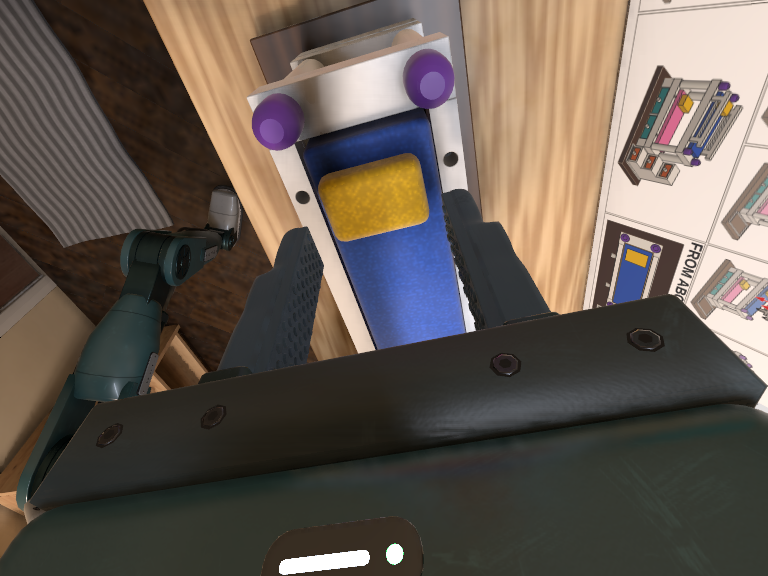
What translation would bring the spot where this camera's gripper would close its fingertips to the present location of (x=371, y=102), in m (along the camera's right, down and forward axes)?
(-0.003, -0.054, 0.005)

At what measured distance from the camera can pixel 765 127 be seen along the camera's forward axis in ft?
0.80

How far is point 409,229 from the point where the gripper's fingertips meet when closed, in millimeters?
35

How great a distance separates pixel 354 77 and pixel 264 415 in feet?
0.45

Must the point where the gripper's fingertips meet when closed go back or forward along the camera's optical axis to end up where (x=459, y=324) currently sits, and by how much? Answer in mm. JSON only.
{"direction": "forward", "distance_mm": 71}

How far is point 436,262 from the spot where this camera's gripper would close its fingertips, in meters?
0.05

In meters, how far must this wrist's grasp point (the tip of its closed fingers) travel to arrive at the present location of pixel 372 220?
0.01

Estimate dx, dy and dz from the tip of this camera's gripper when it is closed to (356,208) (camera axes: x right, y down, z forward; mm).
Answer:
(-10, -11, 7)

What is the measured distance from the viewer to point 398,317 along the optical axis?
217mm

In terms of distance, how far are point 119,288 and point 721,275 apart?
1660 millimetres

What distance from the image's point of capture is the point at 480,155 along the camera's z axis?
13.50 inches

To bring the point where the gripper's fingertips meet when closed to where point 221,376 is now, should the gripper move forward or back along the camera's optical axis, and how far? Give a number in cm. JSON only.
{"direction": "back", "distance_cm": 6.4}

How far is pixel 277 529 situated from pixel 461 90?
1.031 feet

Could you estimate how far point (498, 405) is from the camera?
0.177ft

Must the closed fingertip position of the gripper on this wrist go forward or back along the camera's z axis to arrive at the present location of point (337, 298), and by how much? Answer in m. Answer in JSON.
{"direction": "forward", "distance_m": 0.069}

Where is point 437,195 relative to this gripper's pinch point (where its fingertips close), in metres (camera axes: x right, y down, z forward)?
(0.027, -0.020, 0.021)

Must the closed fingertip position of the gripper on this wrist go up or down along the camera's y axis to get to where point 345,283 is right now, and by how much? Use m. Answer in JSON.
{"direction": "down", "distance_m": 0.020}

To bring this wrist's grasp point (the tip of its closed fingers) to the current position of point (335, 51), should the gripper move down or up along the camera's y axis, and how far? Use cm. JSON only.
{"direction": "up", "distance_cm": 12.3}

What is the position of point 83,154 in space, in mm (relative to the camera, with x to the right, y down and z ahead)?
(-869, -386, 1086)

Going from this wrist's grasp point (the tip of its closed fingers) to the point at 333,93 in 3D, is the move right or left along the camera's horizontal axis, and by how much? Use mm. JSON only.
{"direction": "left", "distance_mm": 19}
